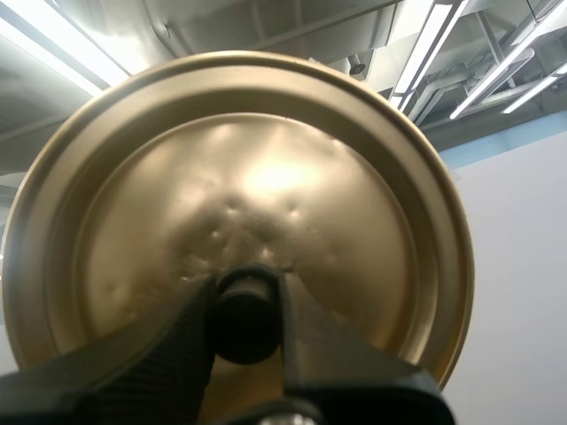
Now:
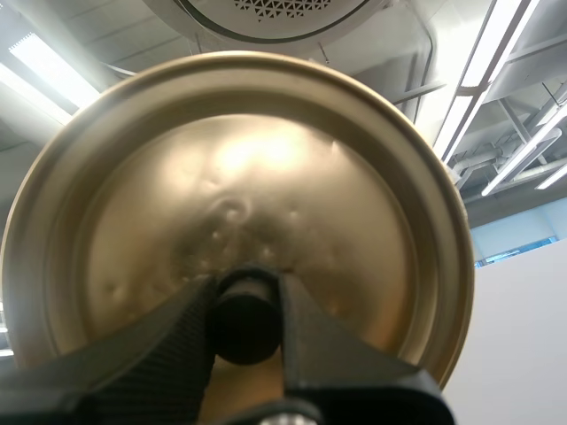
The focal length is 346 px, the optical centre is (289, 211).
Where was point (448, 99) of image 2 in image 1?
[426, 8]
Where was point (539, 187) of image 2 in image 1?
[504, 111]
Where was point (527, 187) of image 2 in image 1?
[493, 111]
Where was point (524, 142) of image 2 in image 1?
[497, 62]
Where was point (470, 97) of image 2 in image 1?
[449, 7]
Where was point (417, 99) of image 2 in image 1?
[394, 6]
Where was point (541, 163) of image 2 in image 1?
[510, 86]
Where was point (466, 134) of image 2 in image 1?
[440, 51]
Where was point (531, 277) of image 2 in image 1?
[495, 182]
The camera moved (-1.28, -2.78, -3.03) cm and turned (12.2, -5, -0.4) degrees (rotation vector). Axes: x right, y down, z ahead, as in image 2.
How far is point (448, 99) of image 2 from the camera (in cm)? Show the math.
In image 1: (426, 8)
Lens distortion: small
Without the rotation = (426, 8) rotated by (-12.2, 5, 0.4) degrees = (448, 93)
Disparity in y = 93 - 99 = -6 px, too small to triangulate
Depth by eye ≈ 191.9 cm
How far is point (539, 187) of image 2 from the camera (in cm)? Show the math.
In image 1: (504, 111)
Lens distortion: small
Without the rotation = (504, 111) rotated by (-12.2, 5, 0.4) degrees = (539, 185)
Disparity in y = 185 - 187 = -2 px, too small to triangulate
Depth by eye ≈ 381.2 cm
